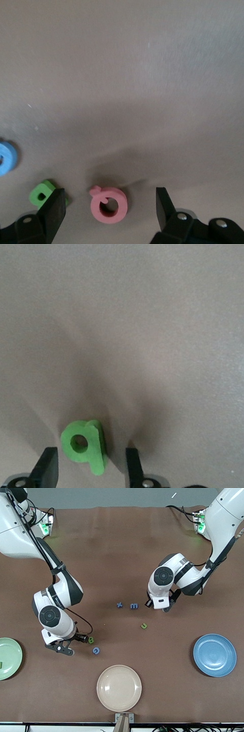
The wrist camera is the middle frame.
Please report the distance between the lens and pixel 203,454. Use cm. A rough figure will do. about 15 cm
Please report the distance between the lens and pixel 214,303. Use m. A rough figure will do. about 0.13 m
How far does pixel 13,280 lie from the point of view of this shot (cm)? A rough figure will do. about 14 cm
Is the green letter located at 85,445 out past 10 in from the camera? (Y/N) N
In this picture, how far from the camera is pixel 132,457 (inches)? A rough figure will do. about 6 in
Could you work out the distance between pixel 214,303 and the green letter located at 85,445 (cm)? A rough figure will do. about 10 cm
